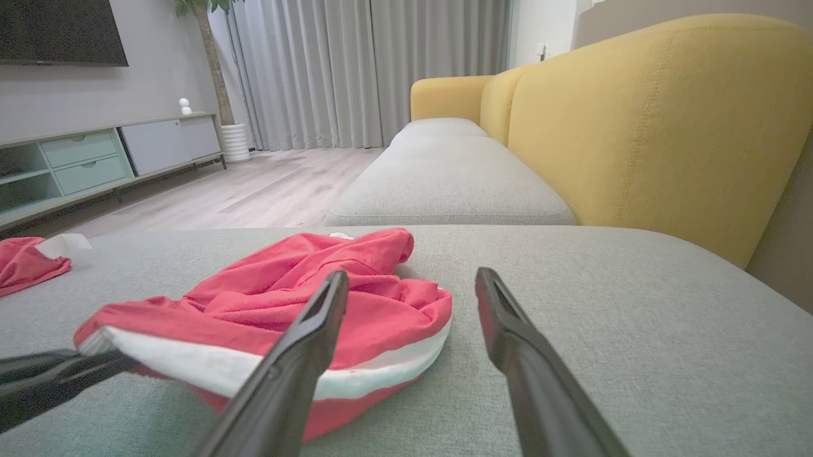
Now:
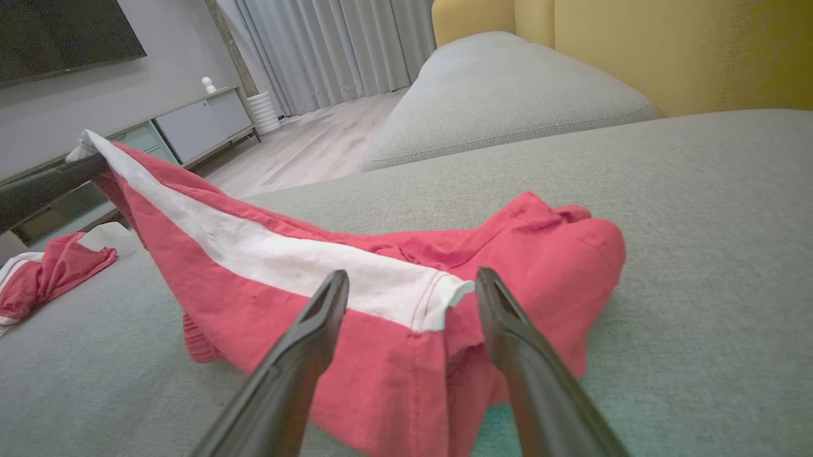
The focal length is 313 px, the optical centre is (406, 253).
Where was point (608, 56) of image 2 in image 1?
[544, 163]
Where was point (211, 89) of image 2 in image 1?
[186, 110]
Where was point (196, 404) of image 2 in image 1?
[152, 413]
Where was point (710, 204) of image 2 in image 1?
[578, 299]
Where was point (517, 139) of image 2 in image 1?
[462, 220]
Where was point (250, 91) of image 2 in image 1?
[226, 120]
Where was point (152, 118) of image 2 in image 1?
[118, 126]
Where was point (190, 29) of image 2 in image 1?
[179, 52]
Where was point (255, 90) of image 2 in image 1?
[232, 120]
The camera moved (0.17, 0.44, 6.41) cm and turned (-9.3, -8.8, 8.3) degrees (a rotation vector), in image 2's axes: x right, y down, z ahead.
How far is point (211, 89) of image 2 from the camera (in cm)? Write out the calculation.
Same point in image 1: (186, 110)
Lens distortion: small
Corrected for the turn = (186, 110) rotated by (9.3, 8.8, -8.3) degrees = (217, 92)
Parallax in x = 217 − 211 = 6 px, too small to triangulate
Depth ≈ 266.3 cm
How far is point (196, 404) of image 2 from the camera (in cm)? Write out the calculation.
Same point in image 1: (152, 413)
Lens distortion: too large to triangulate
Depth ≈ 18.6 cm
